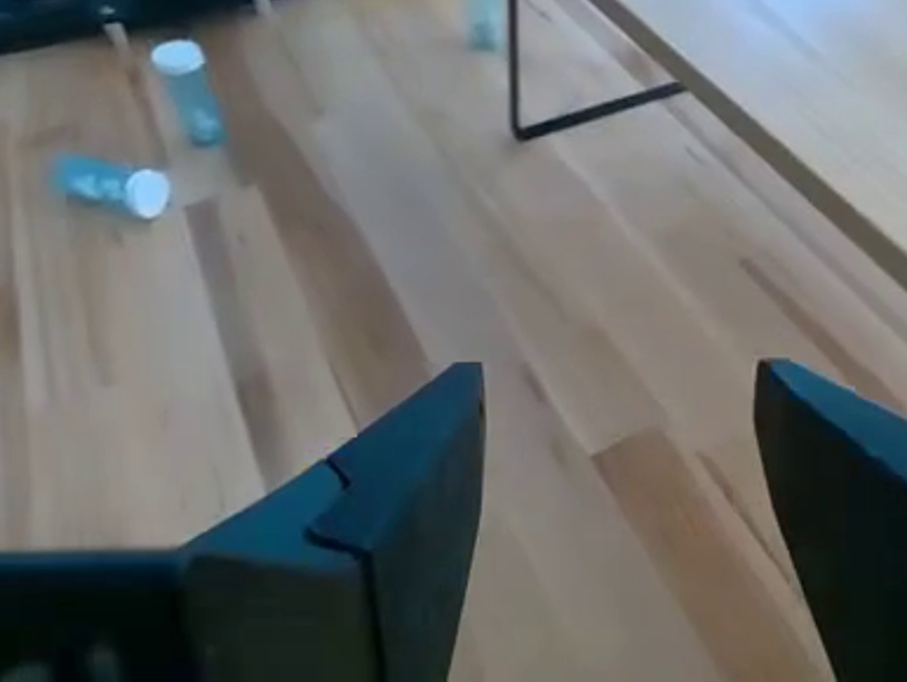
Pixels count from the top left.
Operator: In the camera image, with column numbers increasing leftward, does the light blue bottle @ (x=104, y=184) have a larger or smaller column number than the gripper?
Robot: larger
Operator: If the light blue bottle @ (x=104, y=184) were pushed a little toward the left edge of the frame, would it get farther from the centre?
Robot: yes
